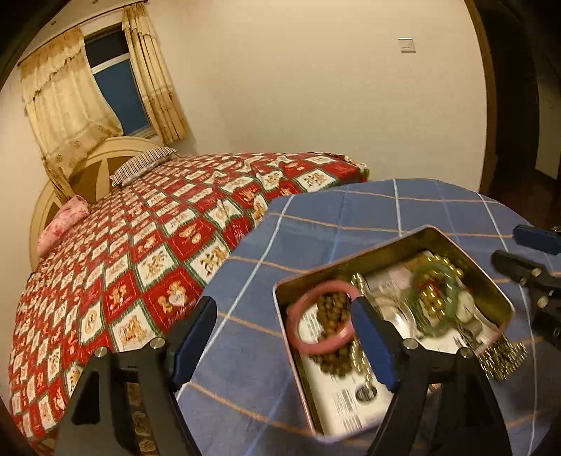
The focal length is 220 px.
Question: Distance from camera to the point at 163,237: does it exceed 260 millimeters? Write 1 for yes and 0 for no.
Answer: 1

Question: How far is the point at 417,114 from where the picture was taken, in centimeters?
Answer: ~89.9 centimeters

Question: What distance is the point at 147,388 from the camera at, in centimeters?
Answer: ~4.7 centimeters

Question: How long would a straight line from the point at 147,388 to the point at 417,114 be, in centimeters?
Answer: ~141.8 centimeters

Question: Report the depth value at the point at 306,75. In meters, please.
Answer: ~1.186 meters

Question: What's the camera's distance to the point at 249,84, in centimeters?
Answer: ~153.8 centimeters

